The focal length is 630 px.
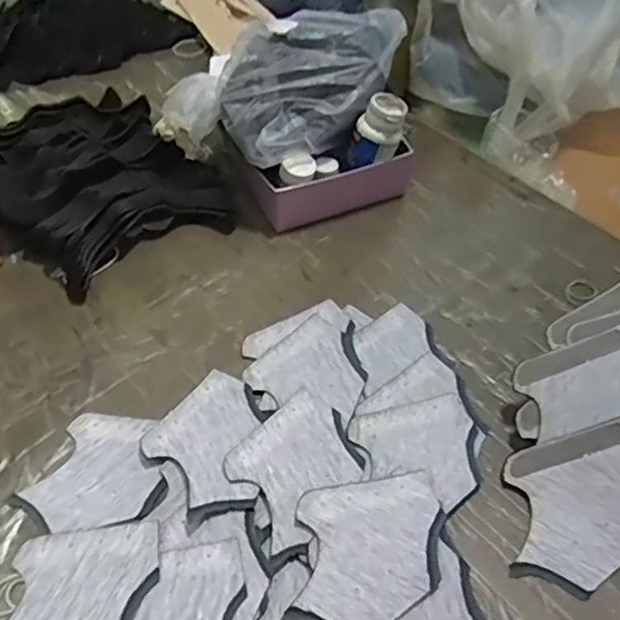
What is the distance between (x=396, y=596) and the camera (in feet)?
1.41

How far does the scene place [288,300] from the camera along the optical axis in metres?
0.64

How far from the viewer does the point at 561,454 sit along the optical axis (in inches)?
19.81

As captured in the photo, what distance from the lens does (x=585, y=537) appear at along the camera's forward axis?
473 millimetres

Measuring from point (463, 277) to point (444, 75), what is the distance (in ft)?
1.05

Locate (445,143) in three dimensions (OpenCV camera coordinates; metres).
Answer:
(0.167, -0.205, 0.806)

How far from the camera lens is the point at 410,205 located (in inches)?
29.06

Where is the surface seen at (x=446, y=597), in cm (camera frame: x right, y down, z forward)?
(9.3, 19.6, 42.9)

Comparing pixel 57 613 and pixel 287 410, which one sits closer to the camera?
pixel 57 613

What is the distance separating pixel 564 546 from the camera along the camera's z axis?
1.541ft

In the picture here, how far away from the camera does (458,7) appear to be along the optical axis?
818 mm

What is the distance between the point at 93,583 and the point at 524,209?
23.04 inches

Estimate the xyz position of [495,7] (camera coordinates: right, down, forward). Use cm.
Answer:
(21.8, -35.6, 78.0)

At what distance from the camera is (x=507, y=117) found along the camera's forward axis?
85.0 cm

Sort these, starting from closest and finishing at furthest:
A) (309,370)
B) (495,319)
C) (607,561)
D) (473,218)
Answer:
(607,561)
(309,370)
(495,319)
(473,218)

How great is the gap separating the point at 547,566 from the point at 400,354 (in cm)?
21.4

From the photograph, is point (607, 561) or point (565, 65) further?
point (565, 65)

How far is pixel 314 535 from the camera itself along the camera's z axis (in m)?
0.46

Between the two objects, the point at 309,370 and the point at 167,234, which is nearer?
the point at 309,370

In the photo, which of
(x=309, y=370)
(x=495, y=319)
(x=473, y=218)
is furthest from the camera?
(x=473, y=218)

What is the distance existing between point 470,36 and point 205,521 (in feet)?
2.20

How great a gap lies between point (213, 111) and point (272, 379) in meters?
0.30

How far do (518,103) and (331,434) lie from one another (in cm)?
53.1
